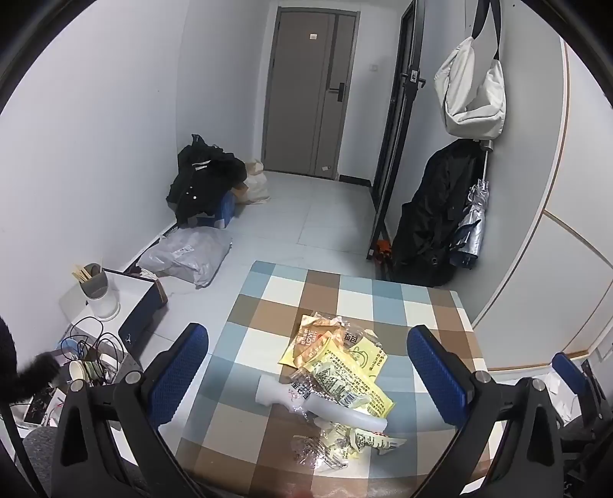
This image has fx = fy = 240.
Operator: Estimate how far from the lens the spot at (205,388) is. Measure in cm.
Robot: 24 cm
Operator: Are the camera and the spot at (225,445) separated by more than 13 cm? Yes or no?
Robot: yes
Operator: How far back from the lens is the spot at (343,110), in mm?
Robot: 1966 mm
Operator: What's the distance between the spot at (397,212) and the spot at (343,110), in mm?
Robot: 1465 mm
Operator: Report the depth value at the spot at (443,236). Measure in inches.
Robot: 21 in
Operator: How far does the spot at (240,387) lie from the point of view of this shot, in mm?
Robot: 252 mm
